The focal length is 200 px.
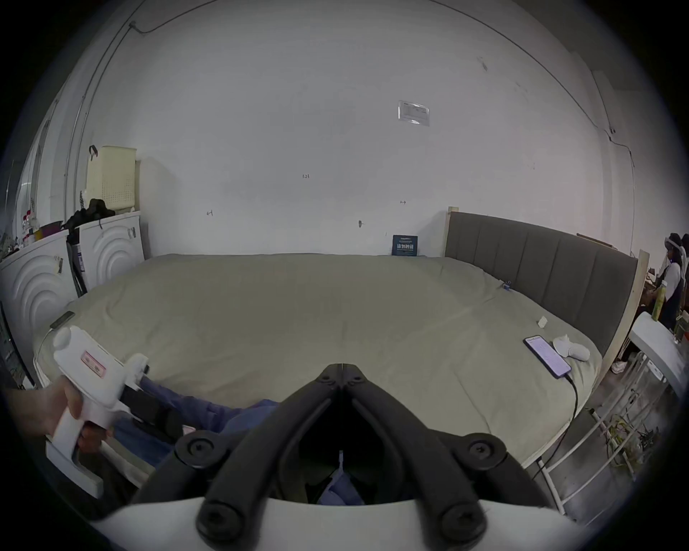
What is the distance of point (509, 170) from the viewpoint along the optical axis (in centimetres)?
119.7

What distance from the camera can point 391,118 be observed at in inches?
40.61

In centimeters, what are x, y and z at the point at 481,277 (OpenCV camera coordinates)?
(61.8, 0.6, 79.2)

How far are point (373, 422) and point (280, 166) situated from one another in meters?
1.301

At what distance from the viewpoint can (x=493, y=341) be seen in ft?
1.333

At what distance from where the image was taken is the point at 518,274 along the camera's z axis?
0.633 metres

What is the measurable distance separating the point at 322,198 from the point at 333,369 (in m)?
1.196

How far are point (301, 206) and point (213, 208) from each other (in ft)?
1.946

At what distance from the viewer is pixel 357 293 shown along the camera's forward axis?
670mm

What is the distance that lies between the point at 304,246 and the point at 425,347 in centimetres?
101.0

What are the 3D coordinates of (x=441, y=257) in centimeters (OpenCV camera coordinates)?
(68.5, -13.3, 133.3)

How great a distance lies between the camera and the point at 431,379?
32.4cm

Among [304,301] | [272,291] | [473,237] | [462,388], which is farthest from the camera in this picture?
[473,237]

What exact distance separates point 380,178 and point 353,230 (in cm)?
37.2

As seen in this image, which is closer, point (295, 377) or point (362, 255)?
point (295, 377)

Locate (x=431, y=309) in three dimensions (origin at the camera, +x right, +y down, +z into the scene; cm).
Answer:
(25.7, 10.1, 56.8)

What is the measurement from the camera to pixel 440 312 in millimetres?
547

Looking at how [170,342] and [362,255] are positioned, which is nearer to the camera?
[170,342]

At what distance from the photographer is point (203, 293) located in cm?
59.9

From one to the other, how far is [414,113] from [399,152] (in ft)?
1.079

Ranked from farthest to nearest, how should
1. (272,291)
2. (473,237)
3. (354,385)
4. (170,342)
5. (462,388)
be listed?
(473,237), (272,291), (170,342), (462,388), (354,385)

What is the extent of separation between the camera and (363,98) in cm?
96.9

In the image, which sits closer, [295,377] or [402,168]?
[295,377]
